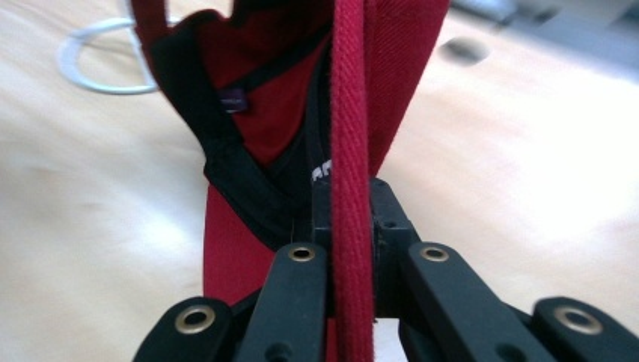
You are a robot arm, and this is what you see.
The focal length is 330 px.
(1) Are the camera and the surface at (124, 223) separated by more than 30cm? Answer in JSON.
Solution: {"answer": false}
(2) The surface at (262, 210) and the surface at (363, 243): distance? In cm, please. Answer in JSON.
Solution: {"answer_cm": 13}
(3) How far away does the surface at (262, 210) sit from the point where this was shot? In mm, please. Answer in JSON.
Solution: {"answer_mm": 200}
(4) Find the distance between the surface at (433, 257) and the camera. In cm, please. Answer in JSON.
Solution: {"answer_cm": 7}
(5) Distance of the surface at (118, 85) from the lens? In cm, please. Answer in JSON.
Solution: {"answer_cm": 30}
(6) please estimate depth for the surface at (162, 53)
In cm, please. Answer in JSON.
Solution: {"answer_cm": 17}
